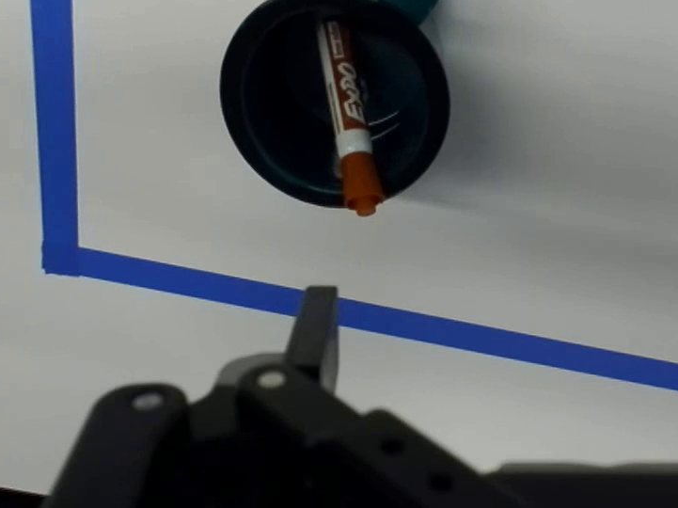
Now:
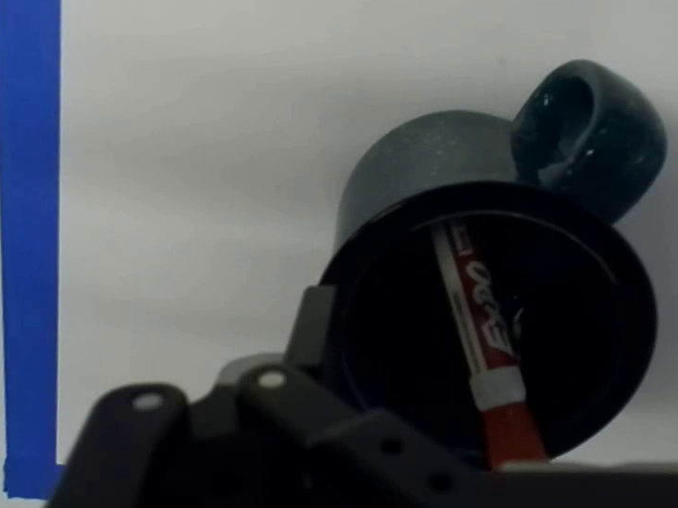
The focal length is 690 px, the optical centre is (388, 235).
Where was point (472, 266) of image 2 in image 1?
[342, 65]
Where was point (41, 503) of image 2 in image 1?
[69, 279]
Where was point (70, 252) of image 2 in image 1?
[80, 76]
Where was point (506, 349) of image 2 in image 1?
[359, 118]
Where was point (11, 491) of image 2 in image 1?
[48, 268]
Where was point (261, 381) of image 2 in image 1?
on the gripper
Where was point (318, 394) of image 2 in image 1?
on the gripper
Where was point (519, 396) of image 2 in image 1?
[366, 148]
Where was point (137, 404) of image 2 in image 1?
on the gripper
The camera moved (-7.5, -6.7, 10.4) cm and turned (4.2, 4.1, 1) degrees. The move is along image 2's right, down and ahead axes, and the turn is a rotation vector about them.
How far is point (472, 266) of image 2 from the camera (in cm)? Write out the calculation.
In image 1: (342, 65)
Lens distortion: small
Corrected for the turn = (342, 65) rotated by (-4.2, -4.1, -1) degrees = (291, 118)
Shift in x = 291 - 472 = -181 px
Pixels from centre = 291 - 388 = -97 px
Depth = (focal length · move right - pixels from centre · move ahead) / shift = (690 · (-7.5) - (-97) · 10.4) / (-181) = (-5175 - (-1008.8)) / (-181) = -4166.2 / (-181) = 23.0 cm
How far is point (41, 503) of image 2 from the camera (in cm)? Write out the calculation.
In image 1: (69, 279)
Lens distortion: small
Corrected for the turn = (69, 279) rotated by (-4.2, -4.1, -1) degrees = (5, 339)
Shift in y = 339 - 503 = -164 px
Pixels from centre = 339 - 235 = 104 px
Depth = (focal length · move down - pixels from centre · move ahead) / shift = (690 · (-6.7) - 104 · 10.4) / (-164) = (-4623 - 1081.6) / (-164) = -5704.6 / (-164) = 34.8 cm
